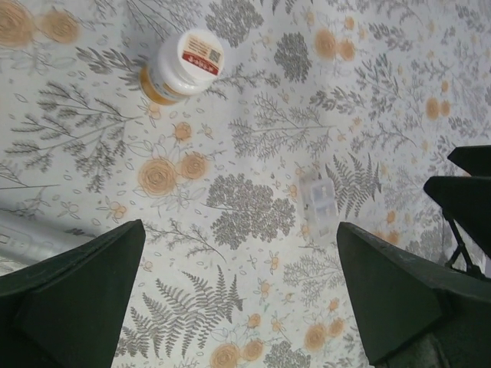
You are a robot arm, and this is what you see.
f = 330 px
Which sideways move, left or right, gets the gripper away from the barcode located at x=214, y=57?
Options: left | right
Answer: right
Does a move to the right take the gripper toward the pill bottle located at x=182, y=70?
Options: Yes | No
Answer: No
